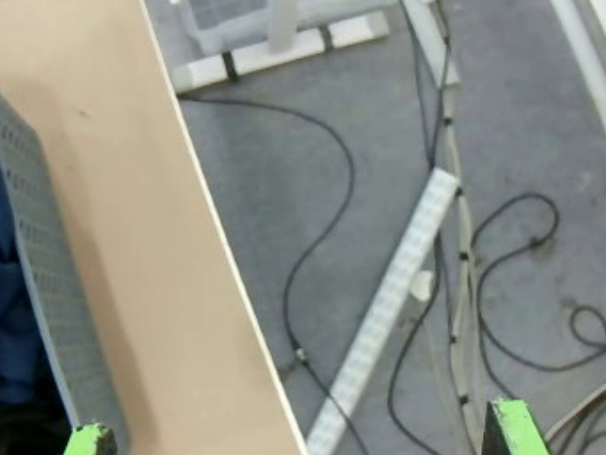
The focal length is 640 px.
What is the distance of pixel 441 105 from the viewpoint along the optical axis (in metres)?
1.419

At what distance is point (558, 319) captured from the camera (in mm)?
1362

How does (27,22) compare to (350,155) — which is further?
(350,155)

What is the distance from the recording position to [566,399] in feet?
4.374

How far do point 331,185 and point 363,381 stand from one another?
0.423m

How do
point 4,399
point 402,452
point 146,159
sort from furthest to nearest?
point 402,452 > point 146,159 > point 4,399

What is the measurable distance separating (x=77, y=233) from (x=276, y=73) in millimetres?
1007

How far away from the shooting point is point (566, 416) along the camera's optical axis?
132.5 cm

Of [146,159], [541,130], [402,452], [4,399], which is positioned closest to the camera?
[4,399]

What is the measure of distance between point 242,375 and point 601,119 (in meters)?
1.287

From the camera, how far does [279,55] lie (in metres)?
1.393

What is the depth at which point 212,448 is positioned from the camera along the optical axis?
46.0 cm

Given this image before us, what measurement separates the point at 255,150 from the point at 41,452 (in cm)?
104.5

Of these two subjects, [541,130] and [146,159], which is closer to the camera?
[146,159]

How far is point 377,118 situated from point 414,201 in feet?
0.667

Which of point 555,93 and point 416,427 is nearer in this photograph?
point 416,427

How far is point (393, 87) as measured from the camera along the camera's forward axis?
1423 mm

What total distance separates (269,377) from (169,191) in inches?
6.27

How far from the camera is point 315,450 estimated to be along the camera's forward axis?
1.312 metres

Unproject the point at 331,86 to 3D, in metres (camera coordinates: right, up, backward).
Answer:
(0.062, 0.316, -1.418)

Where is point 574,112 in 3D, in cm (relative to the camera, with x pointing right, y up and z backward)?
(64.5, 28.0, -143.4)

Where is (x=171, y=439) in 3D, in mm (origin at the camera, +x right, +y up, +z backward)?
(-100, -158, -460)

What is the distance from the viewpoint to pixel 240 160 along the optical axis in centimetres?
138.9
